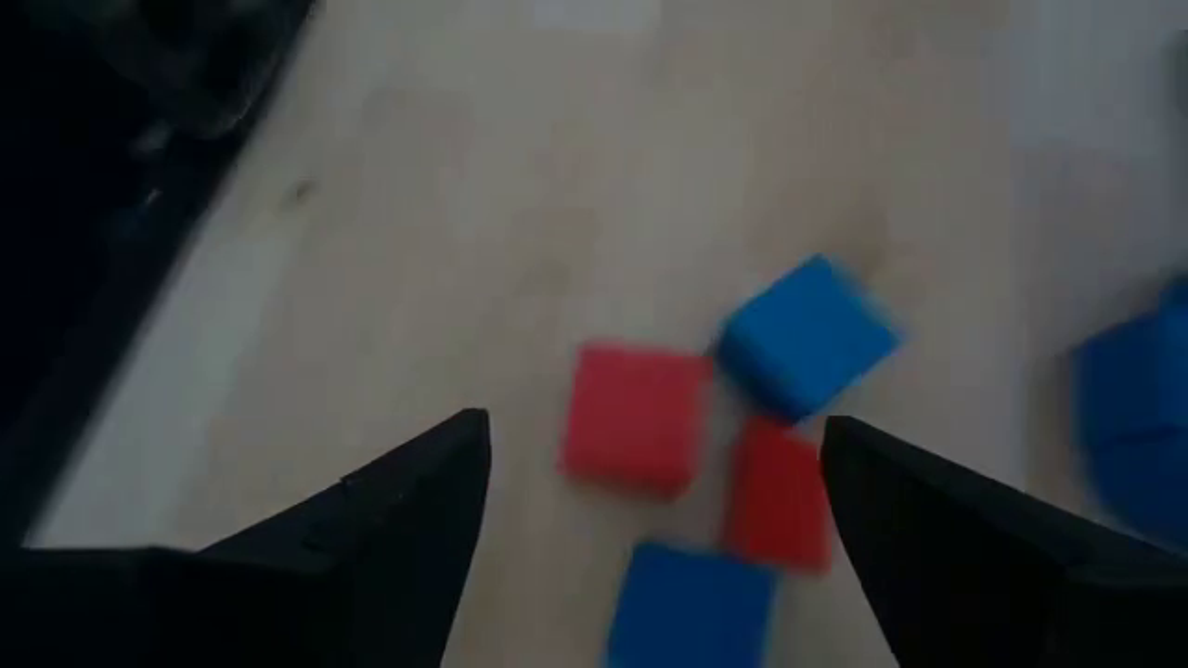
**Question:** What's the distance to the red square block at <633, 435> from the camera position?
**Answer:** I'd say 13.3 centimeters.

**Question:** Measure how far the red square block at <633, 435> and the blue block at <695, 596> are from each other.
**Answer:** roughly 3.9 centimeters

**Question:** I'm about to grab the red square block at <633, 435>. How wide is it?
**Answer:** The red square block at <633, 435>: about 2.9 centimeters.

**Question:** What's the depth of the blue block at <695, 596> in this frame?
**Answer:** The camera is 13.4 centimeters from the blue block at <695, 596>.

